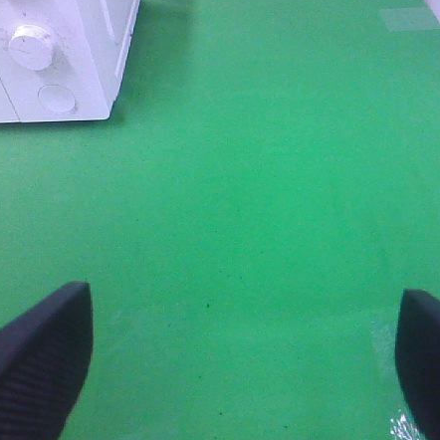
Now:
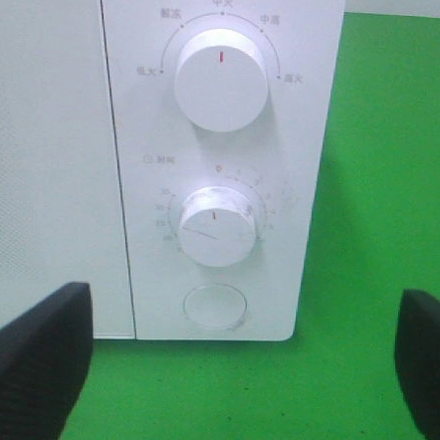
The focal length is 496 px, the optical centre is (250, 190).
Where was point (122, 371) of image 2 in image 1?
[16, 140]
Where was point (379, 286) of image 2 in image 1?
[187, 92]
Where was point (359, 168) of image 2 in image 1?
[208, 16]
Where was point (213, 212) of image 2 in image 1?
[22, 38]
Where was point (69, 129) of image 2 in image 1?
out of view
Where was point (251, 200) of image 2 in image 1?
[49, 31]
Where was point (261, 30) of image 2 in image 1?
out of view
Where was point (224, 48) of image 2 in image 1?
out of view
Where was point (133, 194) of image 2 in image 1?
out of view
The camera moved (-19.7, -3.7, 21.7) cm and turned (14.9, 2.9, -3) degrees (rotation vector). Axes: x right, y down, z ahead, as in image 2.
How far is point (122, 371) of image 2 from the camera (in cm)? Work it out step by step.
In image 1: (16, 140)
Lens distortion: small
Without the rotation = (16, 140) rotated by (-14.9, -2.9, 3) degrees = (-17, 257)
Parallax in x = -17 − 122 = -139 px
Pixels from centre = -17 − 250 = -267 px
Depth = (focal length × move right − pixels from centre × move ahead) / parallax = (496 × (-19.7) − (-267) × 21.7) / (-139) = (-9771.2 − (-5793.9)) / (-139) = -3977.3 / (-139) = 28.6 cm
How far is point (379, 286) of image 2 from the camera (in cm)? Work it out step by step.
In image 1: (187, 92)
Lens distortion: small
Without the rotation = (187, 92) rotated by (-14.9, -2.9, 3) degrees = (164, 218)
Parallax in x = 164 − 379 = -215 px
Pixels from centre = 164 − 250 = -86 px
Depth = (focal length × move right − pixels from centre × move ahead) / parallax = (496 × (-19.7) − (-86) × 21.7) / (-215) = (-9771.2 − (-1866.2)) / (-215) = -7905 / (-215) = 36.8 cm
